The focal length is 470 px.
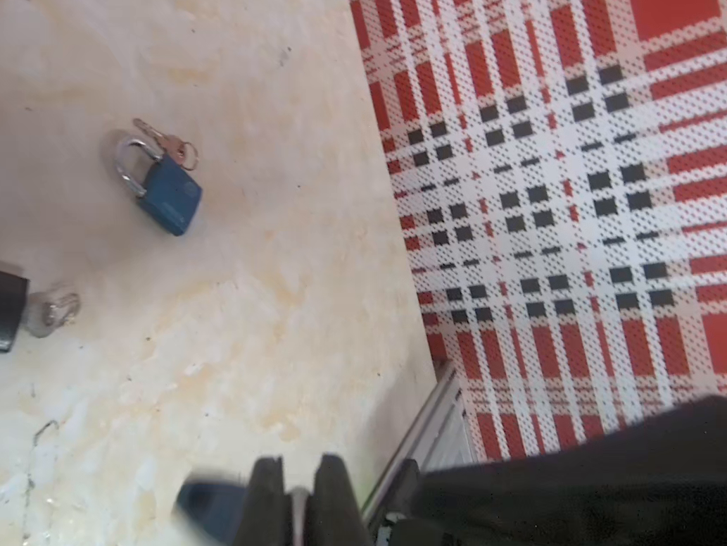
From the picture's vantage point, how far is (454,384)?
0.733 m

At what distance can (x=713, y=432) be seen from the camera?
13.0 cm

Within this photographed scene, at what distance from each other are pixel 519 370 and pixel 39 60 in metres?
0.660

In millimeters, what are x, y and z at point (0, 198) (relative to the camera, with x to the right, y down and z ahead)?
(-172, -32, 201)

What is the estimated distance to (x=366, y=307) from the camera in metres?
0.523

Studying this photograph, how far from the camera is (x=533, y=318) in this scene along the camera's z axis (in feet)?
2.245

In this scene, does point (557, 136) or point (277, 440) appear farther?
point (557, 136)

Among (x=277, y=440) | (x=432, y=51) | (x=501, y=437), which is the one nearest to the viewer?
(x=277, y=440)

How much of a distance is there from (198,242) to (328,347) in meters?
0.175

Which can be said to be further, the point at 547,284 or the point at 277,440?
the point at 547,284

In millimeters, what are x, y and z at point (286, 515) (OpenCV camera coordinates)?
(-13, 36, 80)

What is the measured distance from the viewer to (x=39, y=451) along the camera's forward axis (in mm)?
212

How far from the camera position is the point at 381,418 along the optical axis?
0.523m

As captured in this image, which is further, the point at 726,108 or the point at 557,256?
the point at 557,256

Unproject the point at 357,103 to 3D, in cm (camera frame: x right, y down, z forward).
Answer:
(-0.8, -19.7, 57.5)

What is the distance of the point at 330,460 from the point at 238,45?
1.203 feet

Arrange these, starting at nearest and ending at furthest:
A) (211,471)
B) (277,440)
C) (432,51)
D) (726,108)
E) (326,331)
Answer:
(211,471)
(277,440)
(326,331)
(726,108)
(432,51)

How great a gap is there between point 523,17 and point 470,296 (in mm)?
348

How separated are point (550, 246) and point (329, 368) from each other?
358 millimetres

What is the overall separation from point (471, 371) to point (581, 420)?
143 millimetres

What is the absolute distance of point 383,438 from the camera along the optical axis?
0.521 metres

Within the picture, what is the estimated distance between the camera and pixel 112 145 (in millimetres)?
258

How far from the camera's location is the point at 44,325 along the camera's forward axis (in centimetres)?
21.1
